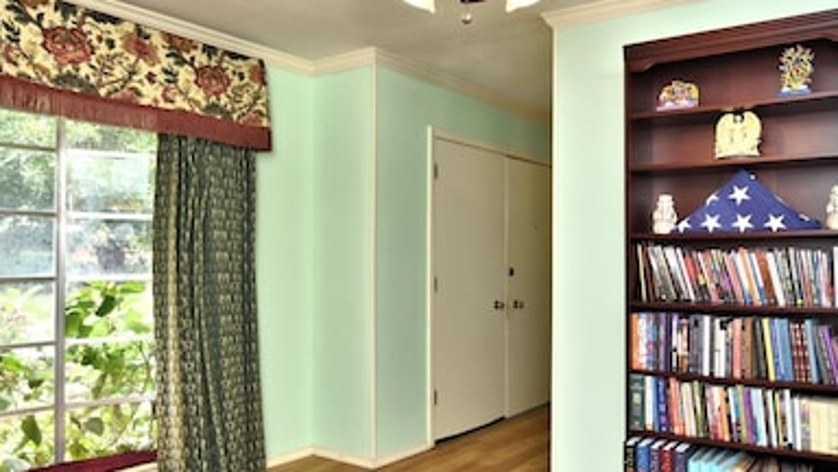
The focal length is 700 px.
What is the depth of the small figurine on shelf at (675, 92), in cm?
293.8
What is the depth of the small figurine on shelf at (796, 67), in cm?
274.0
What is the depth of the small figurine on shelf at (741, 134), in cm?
286.7
